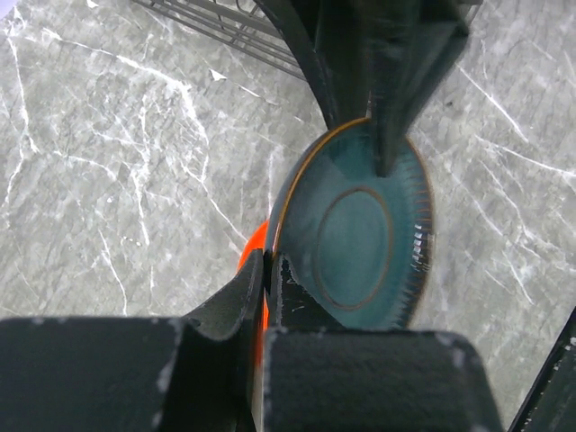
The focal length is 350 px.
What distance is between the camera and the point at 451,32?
15.4 centimetres

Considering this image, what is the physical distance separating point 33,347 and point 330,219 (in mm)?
151

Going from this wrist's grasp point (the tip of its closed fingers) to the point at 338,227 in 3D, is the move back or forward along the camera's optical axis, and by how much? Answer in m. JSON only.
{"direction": "forward", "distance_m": 0.032}

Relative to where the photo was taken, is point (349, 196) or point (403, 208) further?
point (403, 208)

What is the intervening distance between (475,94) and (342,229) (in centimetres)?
27.2

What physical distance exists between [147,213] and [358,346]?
366 millimetres

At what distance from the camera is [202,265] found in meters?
0.35

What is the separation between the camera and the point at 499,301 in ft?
1.03

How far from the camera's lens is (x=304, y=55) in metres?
0.16

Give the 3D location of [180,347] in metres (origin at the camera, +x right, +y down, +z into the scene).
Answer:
(-0.011, 0.013, 0.036)

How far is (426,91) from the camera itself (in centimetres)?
17.2

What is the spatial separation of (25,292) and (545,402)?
49.9 cm

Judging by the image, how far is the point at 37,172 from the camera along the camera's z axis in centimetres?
38.7

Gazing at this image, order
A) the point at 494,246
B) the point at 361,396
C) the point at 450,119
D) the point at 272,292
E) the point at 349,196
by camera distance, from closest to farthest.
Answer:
the point at 361,396 < the point at 272,292 < the point at 349,196 < the point at 494,246 < the point at 450,119

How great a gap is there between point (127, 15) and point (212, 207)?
0.874 ft

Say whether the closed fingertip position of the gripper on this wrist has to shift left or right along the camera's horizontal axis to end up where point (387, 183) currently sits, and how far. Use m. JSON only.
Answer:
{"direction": "right", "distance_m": 0.062}

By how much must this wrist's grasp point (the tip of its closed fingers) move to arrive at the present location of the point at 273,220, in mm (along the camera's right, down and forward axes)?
(0, -17, 1)

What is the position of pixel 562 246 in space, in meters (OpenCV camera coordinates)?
(0.252, 0.026, 0.319)

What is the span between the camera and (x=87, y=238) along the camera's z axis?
366mm

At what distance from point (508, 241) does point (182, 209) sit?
0.32 meters

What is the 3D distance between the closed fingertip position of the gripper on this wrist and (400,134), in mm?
92

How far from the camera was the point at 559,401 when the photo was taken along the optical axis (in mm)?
293

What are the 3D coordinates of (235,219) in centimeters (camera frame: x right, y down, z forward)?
(-5.2, 0.1, 35.4)

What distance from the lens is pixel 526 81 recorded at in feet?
1.16

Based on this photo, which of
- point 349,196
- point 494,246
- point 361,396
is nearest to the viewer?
point 361,396

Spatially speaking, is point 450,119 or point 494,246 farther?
point 450,119

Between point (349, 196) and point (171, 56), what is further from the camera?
point (171, 56)
